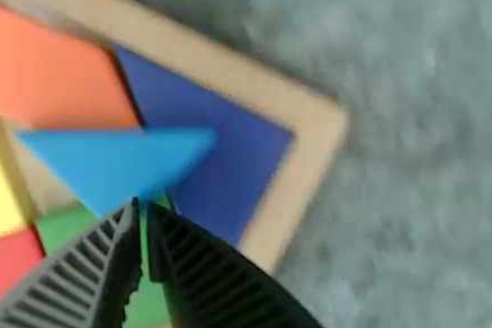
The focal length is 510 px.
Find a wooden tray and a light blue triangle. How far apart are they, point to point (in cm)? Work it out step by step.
Wooden tray: at (313, 120), depth ~ 12.2 cm
Light blue triangle: at (118, 162), depth ~ 12.5 cm
Difference in the image plane ~ 4.8 cm
Depth difference = 12.5 - 12.2 = 0.3 cm
Distance = sqrt(difference in the image plane**2 + depth difference**2) = sqrt(4.8**2 + 0.3**2) = 4.8 cm
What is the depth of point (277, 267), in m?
0.138
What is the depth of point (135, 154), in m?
0.124
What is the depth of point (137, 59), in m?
0.124
